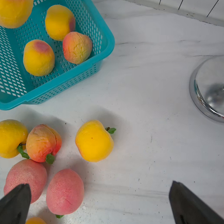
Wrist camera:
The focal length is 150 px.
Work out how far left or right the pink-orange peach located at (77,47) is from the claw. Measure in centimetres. Left by 5.1 centimetres
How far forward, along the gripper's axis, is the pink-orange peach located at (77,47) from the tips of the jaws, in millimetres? 294 millimetres
